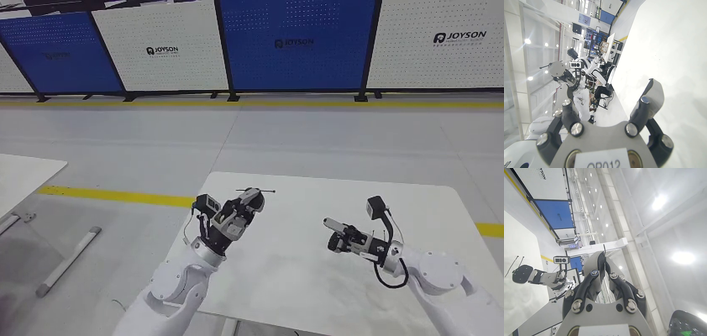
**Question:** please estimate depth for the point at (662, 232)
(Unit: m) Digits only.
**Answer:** 2.13

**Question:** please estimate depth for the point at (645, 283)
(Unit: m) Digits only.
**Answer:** 2.83

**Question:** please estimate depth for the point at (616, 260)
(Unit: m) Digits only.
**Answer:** 4.14

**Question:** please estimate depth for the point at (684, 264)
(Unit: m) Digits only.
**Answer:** 1.76

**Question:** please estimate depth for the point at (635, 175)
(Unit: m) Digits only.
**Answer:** 2.44

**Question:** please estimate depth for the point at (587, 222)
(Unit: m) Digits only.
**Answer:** 5.14

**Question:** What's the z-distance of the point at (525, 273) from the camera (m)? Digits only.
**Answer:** 0.23

